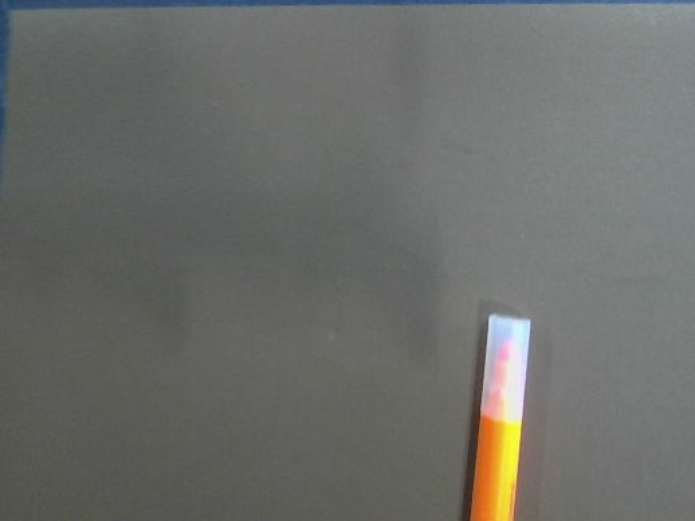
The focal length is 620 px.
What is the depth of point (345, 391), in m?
0.243
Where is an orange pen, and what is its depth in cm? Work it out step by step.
Location: (502, 410)
Edges: (480, 417), (521, 420)
Apparent size = √((521 - 480)² + (420 - 417)²) = 41 px
Real size ≈ 1.5 cm
Distance from the camera = focal length · real size / apparent size = 620 · 1.5 / 41 = 22.7 cm
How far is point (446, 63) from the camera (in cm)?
25.1
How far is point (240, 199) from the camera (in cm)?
24.9
